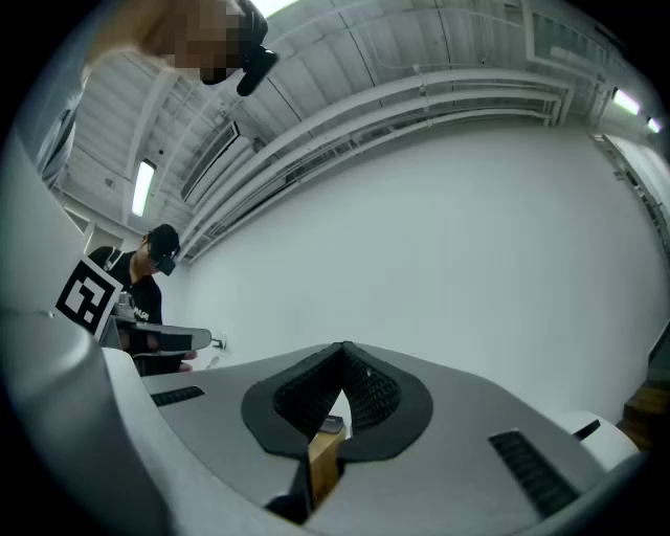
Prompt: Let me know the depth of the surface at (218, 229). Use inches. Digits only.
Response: 77.2

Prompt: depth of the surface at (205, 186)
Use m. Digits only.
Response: 1.340

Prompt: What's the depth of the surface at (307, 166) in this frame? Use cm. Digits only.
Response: 137.9

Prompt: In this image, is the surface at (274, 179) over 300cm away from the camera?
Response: no

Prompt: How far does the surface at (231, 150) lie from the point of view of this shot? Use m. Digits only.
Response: 1.070

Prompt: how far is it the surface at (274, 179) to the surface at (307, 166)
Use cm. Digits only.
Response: 34.6

